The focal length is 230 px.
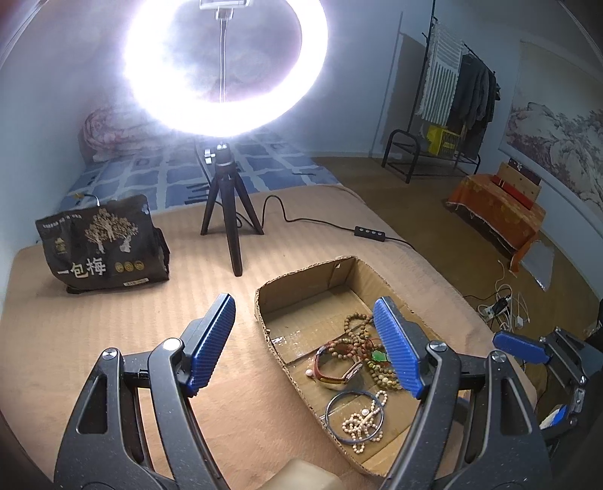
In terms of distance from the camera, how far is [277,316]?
0.305 metres

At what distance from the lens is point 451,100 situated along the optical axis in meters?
1.499

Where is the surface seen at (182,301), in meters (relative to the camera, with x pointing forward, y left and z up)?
(0.306, 0.179, -0.094)

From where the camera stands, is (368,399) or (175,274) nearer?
(368,399)

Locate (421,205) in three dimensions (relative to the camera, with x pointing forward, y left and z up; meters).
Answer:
(1.428, -0.808, 0.221)

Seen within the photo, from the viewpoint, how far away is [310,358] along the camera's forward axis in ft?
0.867

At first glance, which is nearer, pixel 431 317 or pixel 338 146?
pixel 431 317

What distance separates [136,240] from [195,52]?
26.9cm

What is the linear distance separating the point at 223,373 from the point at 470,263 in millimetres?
1256

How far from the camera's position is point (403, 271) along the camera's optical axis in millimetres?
419

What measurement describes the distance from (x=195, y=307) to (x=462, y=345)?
43.4cm

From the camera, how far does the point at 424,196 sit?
156.0 cm

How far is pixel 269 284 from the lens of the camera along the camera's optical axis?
27.6 centimetres

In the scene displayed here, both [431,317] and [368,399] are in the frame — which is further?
[431,317]

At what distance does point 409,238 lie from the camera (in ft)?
3.642

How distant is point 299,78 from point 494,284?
127.7cm

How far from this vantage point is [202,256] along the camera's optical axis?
386 mm

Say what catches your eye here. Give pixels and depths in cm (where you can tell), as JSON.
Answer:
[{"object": "dark printed bag", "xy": [102, 244], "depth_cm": 25.1}, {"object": "green pendant", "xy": [379, 356], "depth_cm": 26.4}, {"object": "black tripod", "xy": [226, 210], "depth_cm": 33.8}, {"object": "pearl strand", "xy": [364, 415]}, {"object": "open cardboard box", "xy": [302, 283], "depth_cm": 31.3}, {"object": "brown-strapped watch", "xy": [335, 371], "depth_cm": 25.4}]
